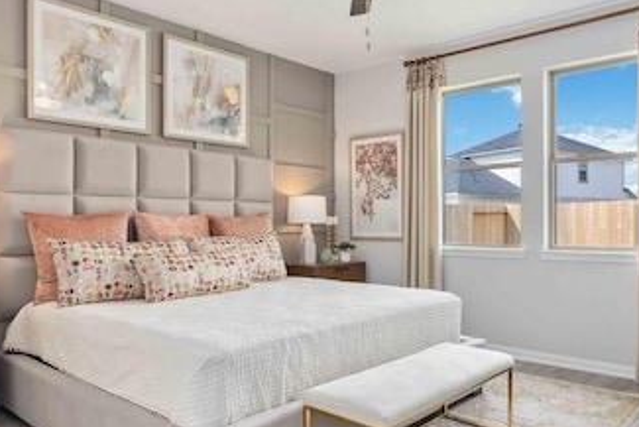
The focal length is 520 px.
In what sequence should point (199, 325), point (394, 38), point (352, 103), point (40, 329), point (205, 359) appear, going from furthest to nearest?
1. point (352, 103)
2. point (394, 38)
3. point (40, 329)
4. point (199, 325)
5. point (205, 359)

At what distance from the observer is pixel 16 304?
3.54 m

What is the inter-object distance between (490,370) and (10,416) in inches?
110

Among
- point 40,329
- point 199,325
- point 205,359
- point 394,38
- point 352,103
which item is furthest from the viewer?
point 352,103

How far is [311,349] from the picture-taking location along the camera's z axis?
7.74ft

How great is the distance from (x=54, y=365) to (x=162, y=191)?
1.61 m

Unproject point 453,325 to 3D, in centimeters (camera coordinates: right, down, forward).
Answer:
(86, 71, 320)

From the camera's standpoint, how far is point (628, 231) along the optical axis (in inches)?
146

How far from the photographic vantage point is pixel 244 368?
211 cm

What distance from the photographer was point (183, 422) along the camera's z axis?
6.53 ft

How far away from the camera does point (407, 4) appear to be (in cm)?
387

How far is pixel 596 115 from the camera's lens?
3.90m

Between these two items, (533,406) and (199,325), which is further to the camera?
(533,406)

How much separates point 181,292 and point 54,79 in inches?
68.4

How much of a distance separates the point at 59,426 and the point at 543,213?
3.54 m

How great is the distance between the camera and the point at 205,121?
457 centimetres

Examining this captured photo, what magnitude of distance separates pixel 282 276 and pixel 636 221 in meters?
2.71

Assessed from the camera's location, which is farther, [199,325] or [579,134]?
[579,134]

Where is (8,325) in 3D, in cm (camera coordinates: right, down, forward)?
(-190, 70, 351)

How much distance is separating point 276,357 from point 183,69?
2.98 metres

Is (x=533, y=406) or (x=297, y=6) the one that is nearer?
(x=533, y=406)

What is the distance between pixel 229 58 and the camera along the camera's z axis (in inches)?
187

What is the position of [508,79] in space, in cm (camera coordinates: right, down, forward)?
(163, -114, 432)
